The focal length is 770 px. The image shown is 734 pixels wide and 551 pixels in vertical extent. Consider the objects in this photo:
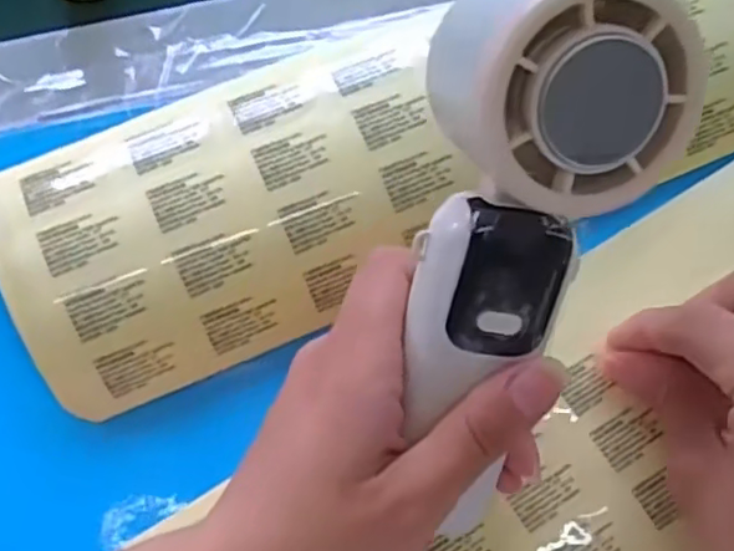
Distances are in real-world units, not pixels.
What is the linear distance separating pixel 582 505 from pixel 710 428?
52 millimetres

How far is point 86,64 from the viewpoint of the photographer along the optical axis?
1.021ft

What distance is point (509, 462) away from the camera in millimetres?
243

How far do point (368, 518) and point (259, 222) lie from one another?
0.107 metres

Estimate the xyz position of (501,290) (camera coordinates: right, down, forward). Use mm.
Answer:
(37, 4, 209)

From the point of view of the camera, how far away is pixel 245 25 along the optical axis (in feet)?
1.044

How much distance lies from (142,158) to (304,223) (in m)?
0.060

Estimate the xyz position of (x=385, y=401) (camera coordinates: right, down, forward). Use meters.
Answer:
(0.005, 0.035, 0.211)

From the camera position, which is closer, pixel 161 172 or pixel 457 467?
pixel 457 467

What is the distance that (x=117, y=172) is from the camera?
26.2 centimetres

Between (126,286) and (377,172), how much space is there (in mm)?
93

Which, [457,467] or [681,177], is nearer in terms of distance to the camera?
[457,467]

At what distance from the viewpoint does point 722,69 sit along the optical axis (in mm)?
287

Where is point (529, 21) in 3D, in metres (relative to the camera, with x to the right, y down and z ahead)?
(0.035, -0.055, 0.169)

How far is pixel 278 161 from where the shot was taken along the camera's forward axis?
0.864ft

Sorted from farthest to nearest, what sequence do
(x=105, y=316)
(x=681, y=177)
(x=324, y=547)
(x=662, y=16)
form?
(x=681, y=177) → (x=105, y=316) → (x=324, y=547) → (x=662, y=16)

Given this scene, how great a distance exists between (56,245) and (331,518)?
0.128 m

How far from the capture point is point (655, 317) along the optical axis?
0.821ft

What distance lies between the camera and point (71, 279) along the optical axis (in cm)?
25.0

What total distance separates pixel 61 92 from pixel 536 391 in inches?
8.53

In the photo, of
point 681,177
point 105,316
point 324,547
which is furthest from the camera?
point 681,177

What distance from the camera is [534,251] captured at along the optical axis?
0.208 meters
